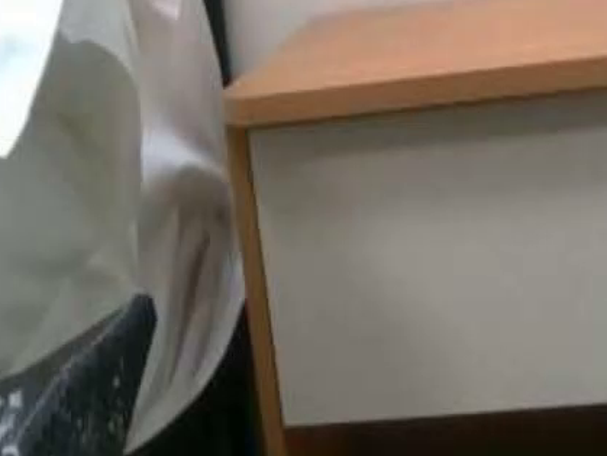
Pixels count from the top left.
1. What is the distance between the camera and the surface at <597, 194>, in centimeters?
39.5
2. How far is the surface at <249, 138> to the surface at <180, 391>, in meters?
0.131
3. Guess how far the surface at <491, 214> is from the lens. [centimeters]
41.1
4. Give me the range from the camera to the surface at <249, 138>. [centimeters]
42.9
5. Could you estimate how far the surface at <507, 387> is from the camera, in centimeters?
43.4
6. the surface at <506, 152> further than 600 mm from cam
No
